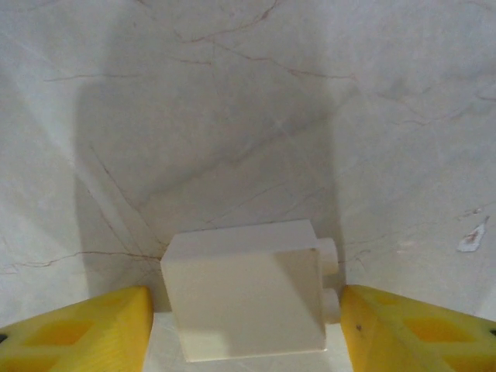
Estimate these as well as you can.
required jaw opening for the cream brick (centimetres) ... 3.9
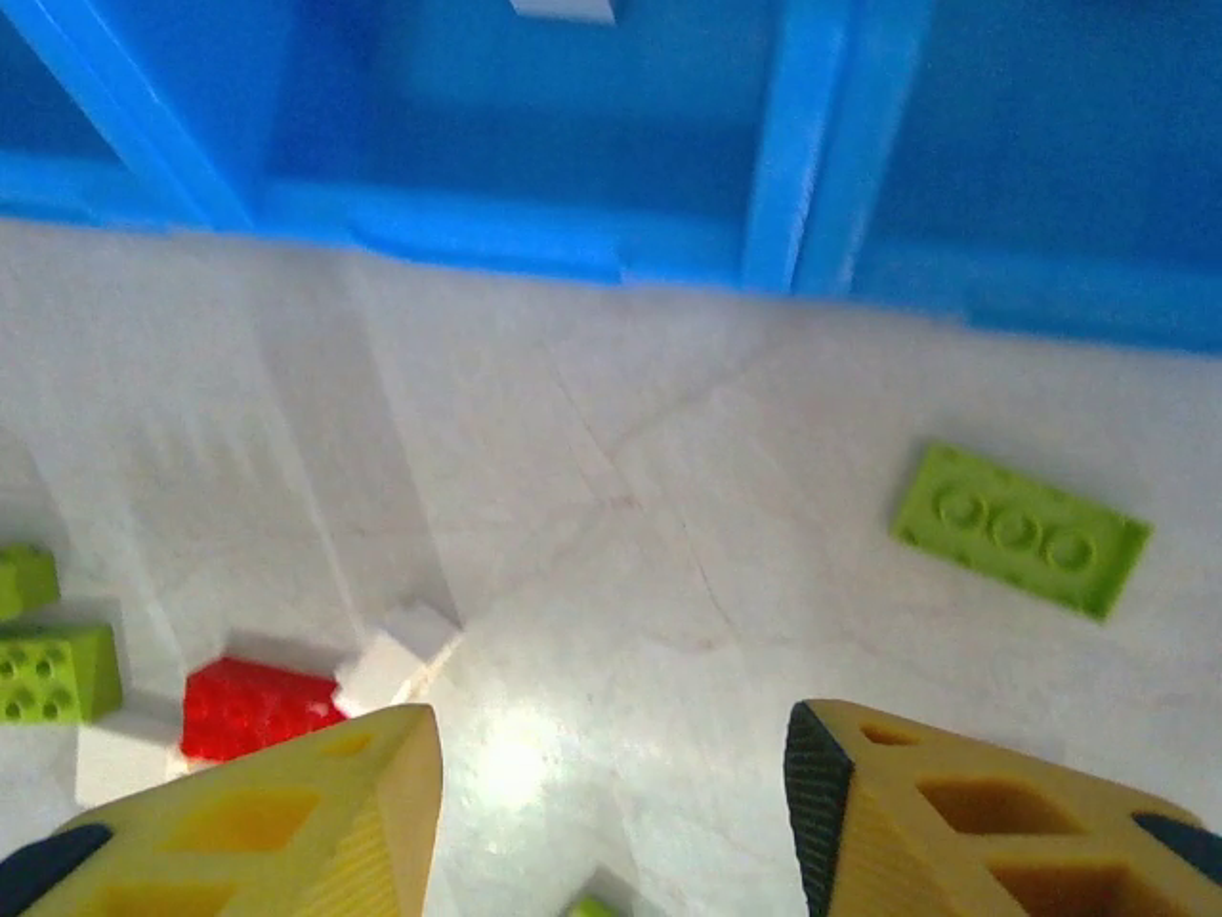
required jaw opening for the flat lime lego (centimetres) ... 3.2
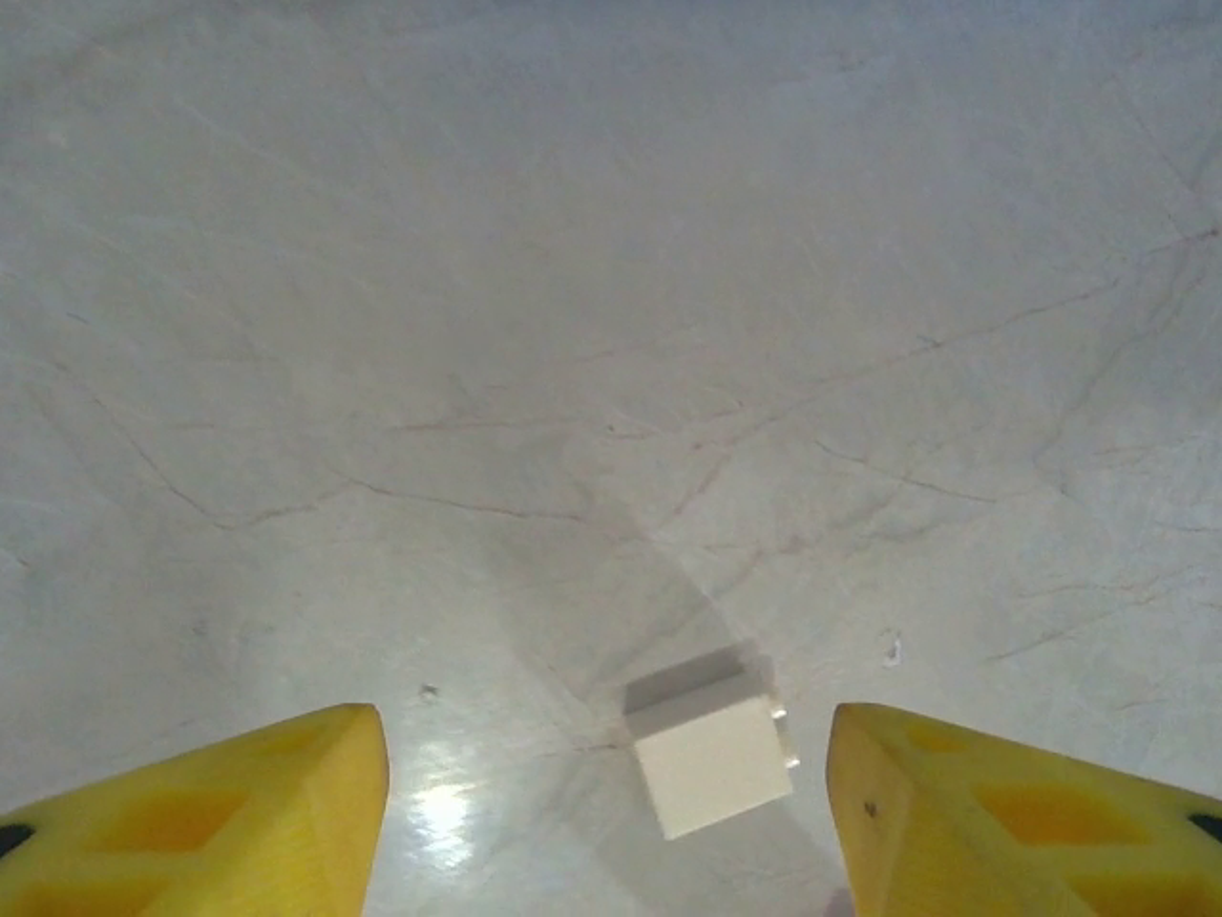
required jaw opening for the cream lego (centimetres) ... 4.0
